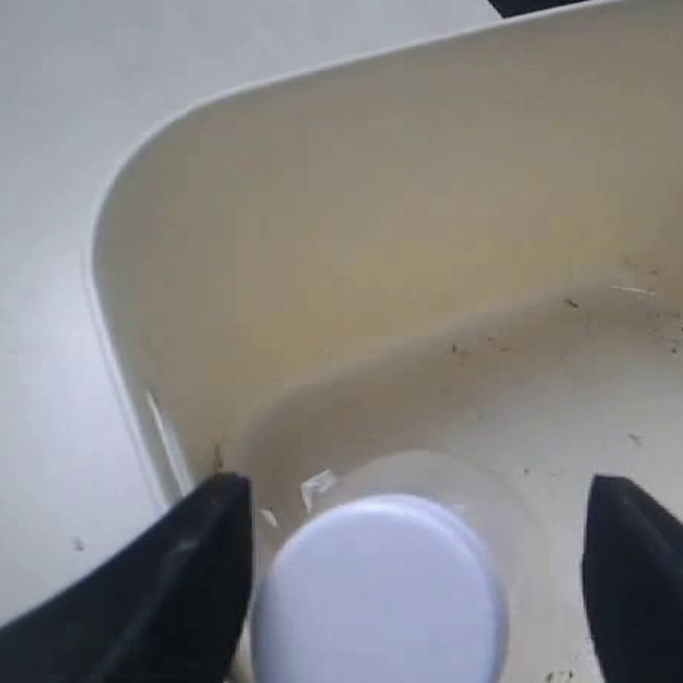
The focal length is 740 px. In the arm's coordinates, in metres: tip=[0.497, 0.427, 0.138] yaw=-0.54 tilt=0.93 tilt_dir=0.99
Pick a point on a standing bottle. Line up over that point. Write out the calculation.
Standing bottle: at (382, 617)
Going straight down, the gripper lands at: (422, 526)
Error right in the picture ≈ -0.006 m
Error up in the picture ≈ -0.017 m
Picture right, in the arm's axes = (cos(yaw), sin(yaw)) = (cos(-0.54), sin(-0.54)) = (0.858, -0.514)
Picture up, in the arm's axes = (-sin(yaw), cos(yaw)) = (0.514, 0.858)
Move = error right · picture right + error up · picture up = -0.006 · (0.858, -0.514) + (-0.017) · (0.514, 0.858) = (-0.014, -0.012) m
Target = tip + move = (0.497, 0.427) + (-0.014, -0.012) = (0.483, 0.415) m
Length of the move = √((-0.014)² + (-0.012)²) = 0.018 m
Lined up to begin with (within 0.02 m)? 0.018 < 0.02, so yes
